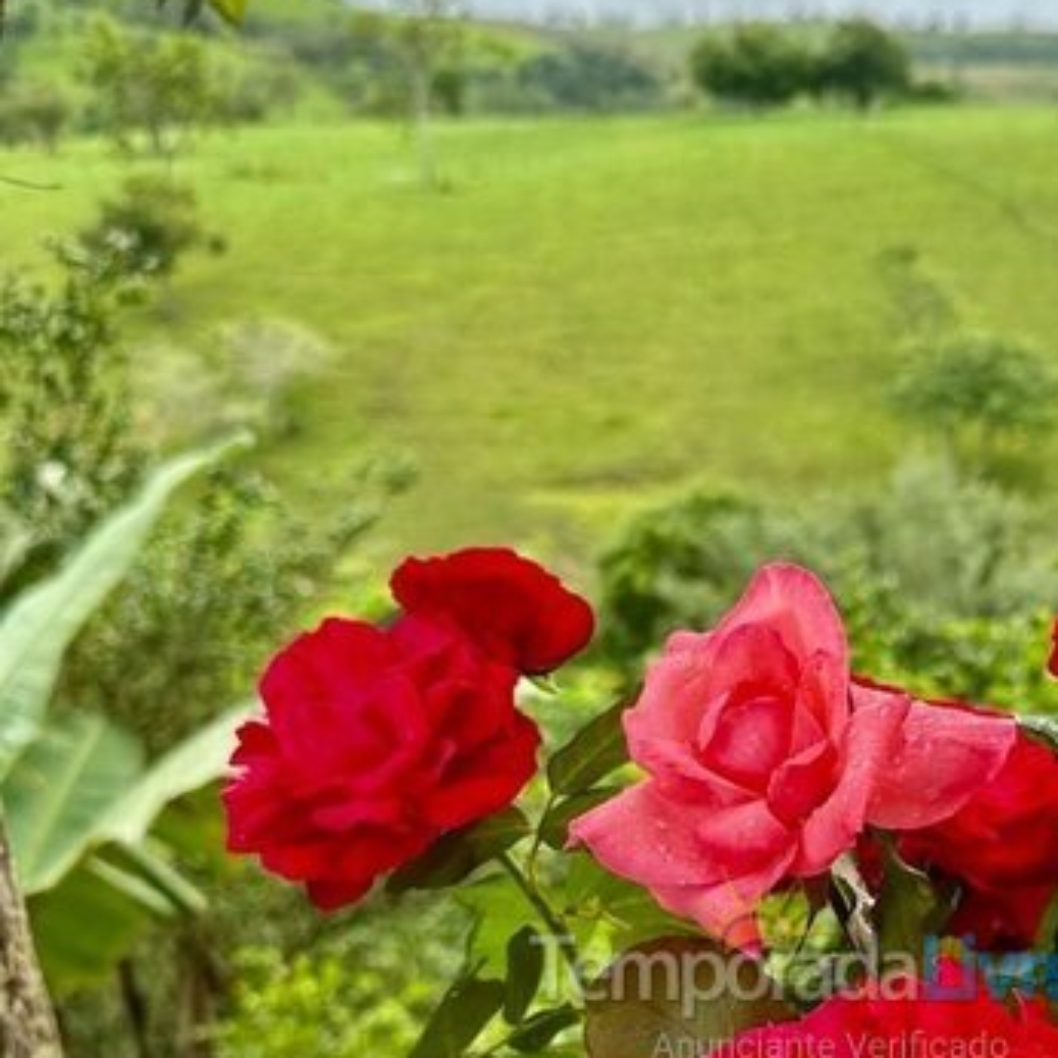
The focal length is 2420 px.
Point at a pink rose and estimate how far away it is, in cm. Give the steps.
Location: (775, 759)
Edges: (579, 842), (1007, 717)
Size in pixels = √((1007 − 579)² + (842 − 717)²) = 446 px
Physical size ≈ 10.4 cm
Distance = focal length × physical size / size in pixels = 2420 × 10.4 / 446 = 56.4 cm
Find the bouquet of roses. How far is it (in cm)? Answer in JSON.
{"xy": [909, 1053], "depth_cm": 53.8}
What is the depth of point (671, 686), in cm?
57.6
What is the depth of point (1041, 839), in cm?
60.1
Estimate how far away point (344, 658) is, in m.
0.608
